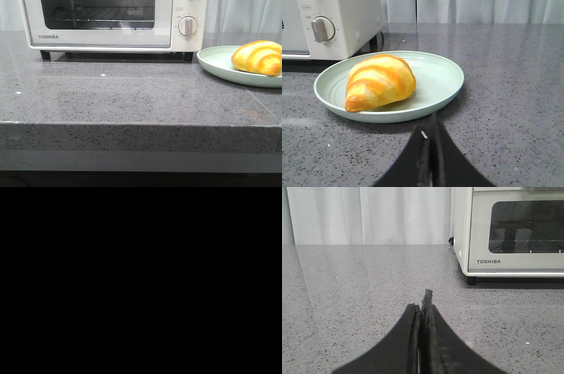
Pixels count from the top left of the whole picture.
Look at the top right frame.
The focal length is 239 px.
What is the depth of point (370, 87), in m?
0.250
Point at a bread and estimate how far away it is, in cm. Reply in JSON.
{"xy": [380, 82], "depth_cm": 25.8}
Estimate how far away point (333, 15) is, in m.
0.355
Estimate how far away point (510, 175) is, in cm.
20.5
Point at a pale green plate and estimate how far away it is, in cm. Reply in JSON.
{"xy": [442, 79], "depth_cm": 36.1}
